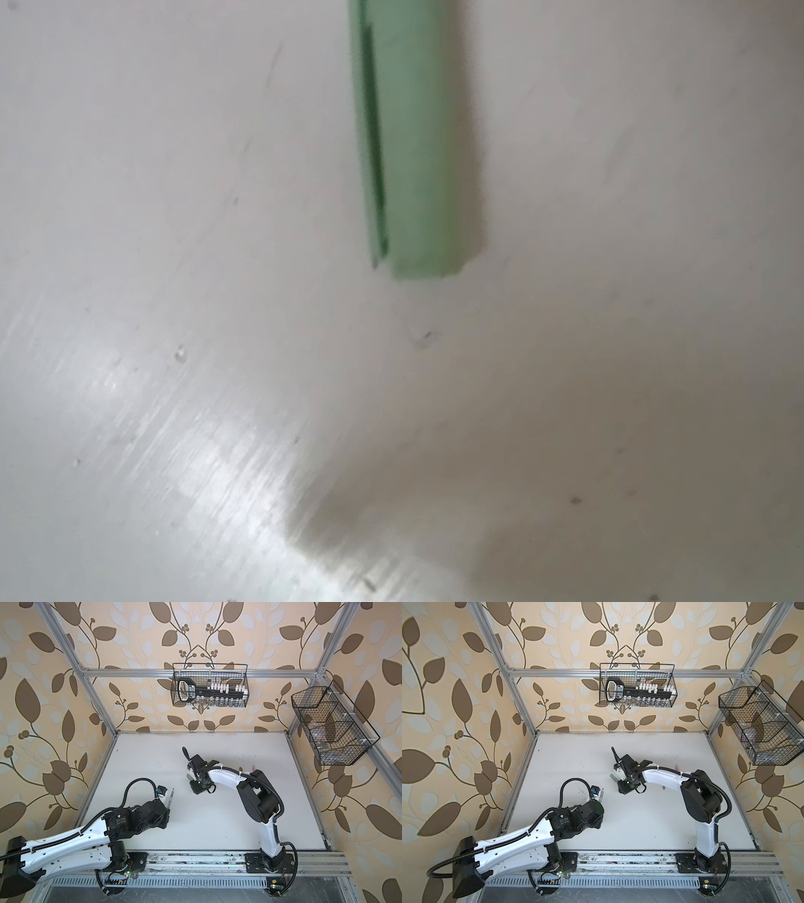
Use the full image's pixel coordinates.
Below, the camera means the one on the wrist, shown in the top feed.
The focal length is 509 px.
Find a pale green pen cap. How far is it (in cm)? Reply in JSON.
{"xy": [413, 111], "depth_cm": 9.2}
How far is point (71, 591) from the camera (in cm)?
12.9
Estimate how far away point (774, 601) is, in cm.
10.1
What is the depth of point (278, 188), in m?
0.10
